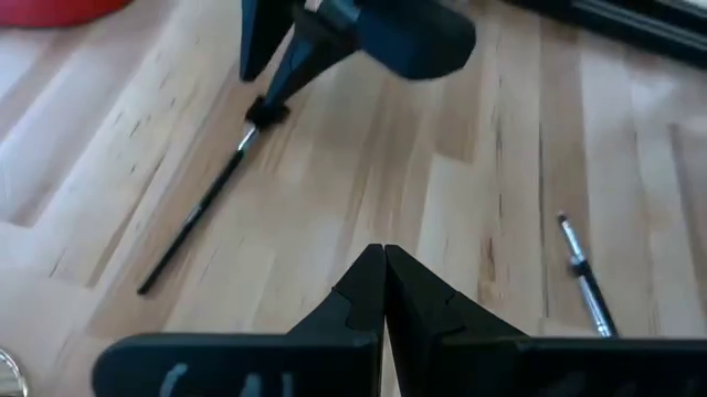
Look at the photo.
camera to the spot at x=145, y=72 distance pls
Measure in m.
~0.249 metres
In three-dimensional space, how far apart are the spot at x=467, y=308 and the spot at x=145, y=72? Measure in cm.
~27.2 centimetres
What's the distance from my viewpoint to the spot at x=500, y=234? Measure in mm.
~252 millimetres
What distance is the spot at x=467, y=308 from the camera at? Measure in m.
~0.068 metres
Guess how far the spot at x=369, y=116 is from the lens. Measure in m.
~0.270 metres
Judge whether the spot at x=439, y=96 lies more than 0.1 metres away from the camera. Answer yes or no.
Yes
